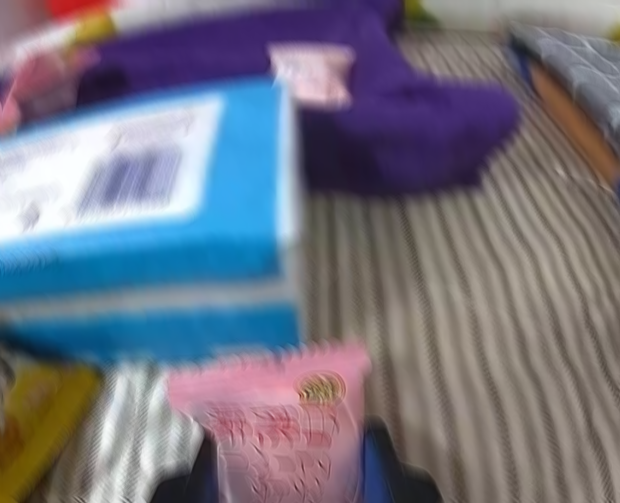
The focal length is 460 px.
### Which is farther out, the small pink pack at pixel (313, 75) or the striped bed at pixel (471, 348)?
The small pink pack is the farther one.

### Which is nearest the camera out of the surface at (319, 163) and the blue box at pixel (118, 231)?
The nearer one is the blue box at pixel (118, 231).

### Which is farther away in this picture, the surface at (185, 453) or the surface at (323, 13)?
The surface at (323, 13) is further.

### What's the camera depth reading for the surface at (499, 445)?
Depth: 11.6 centimeters.

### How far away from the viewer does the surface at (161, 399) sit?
That's 13.4 centimeters.

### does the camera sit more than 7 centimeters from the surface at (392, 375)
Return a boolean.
true

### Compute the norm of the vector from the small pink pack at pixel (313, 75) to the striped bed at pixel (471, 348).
It's about 17.5 centimeters.

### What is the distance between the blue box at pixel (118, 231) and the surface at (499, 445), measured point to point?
It's about 12.1 centimeters.

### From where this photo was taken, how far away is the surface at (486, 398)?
Roughly 12.7 centimeters.

